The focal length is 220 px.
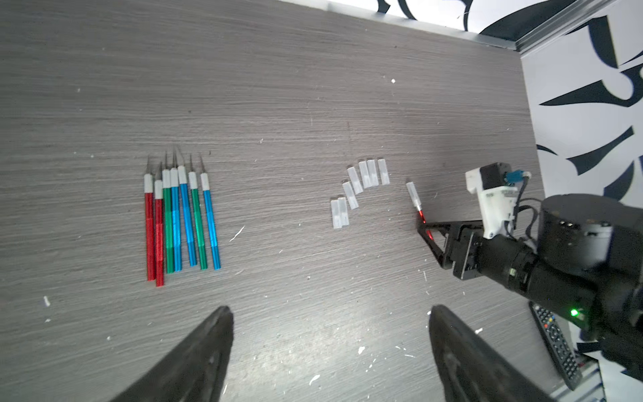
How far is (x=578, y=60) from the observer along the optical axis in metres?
0.494

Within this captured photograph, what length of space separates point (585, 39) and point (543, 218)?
548 mm

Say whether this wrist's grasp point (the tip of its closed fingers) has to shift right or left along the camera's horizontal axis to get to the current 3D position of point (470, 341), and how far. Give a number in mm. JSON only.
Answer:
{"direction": "right", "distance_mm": 46}

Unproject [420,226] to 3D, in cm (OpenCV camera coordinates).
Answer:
(16.2, 5.5, 39.6)

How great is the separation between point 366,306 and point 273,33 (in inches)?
16.61

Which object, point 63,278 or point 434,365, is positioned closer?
point 63,278

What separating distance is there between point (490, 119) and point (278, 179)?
490 mm

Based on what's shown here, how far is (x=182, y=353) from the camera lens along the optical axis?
6.8cm

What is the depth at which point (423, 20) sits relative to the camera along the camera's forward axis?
0.469 m

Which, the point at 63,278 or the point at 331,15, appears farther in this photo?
the point at 331,15

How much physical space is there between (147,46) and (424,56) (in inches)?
18.39

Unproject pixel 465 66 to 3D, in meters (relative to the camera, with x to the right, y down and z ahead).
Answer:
(0.303, -0.264, 0.497)

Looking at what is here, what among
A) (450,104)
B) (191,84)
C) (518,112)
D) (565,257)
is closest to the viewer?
(565,257)

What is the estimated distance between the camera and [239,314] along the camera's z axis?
0.938ft

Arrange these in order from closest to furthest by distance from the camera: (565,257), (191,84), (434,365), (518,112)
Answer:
(565,257)
(191,84)
(434,365)
(518,112)

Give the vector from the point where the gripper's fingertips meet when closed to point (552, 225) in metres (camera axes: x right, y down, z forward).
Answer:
(0.207, -0.022, 0.112)

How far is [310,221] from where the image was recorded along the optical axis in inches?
13.08

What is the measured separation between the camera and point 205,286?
0.907ft

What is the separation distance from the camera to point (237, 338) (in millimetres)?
282

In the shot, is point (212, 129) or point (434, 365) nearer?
point (212, 129)

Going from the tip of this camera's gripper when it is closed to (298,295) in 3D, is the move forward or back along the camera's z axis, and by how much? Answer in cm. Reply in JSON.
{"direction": "forward", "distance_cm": 21.8}

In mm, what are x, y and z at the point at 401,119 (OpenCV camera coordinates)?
(136, -128, 415)

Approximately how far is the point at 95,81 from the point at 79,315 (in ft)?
0.808

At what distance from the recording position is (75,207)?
244mm

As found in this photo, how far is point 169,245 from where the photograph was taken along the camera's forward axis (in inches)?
10.50

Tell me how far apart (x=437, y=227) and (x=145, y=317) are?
413 mm

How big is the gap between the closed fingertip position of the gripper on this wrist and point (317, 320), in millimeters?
253
